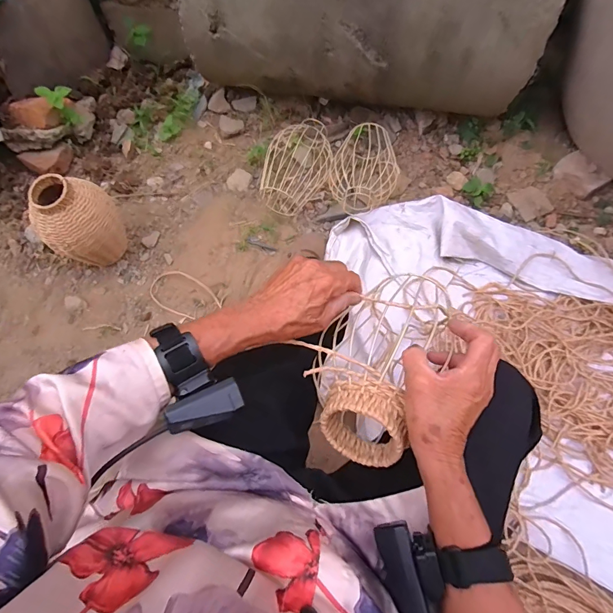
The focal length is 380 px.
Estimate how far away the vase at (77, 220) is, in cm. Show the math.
Edge pixels: (28, 220), (122, 220)
Physical size ≈ 22.6 cm
Size in the image = 122 - 28 = 94 px
Distance from the camera = focal length × physical size / size in the image = 380 × 22.6 / 94 = 91.4 cm
